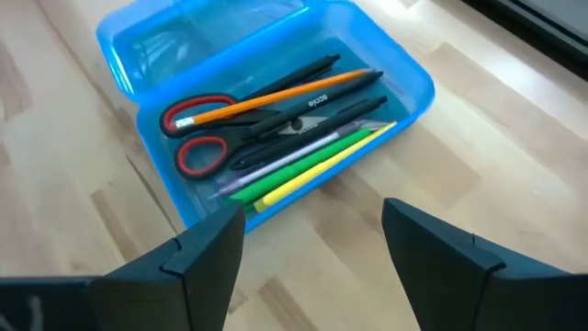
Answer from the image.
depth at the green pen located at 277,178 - 23.8 cm
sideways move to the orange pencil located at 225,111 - Left: 6.6 cm
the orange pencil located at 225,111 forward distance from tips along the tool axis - 15.0 cm
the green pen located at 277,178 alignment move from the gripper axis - Left: 2.3 cm and down: 3.9 cm
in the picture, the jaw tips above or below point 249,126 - Below
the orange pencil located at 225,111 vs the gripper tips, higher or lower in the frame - Higher
